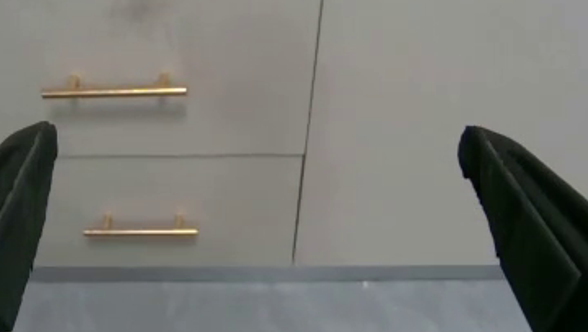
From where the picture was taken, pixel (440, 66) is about 48.8 centimetres away.
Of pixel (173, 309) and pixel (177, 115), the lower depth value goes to pixel (177, 115).
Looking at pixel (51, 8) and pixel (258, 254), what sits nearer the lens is pixel (51, 8).
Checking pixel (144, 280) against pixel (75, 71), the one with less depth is pixel (75, 71).
